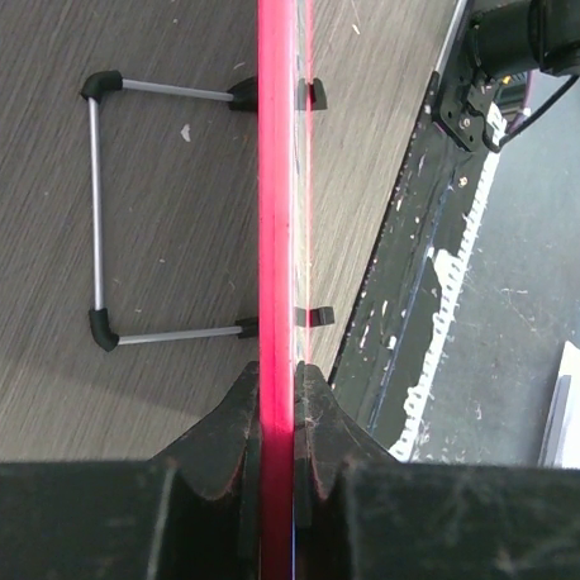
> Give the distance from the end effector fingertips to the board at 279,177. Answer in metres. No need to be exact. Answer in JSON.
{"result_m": 0.07}
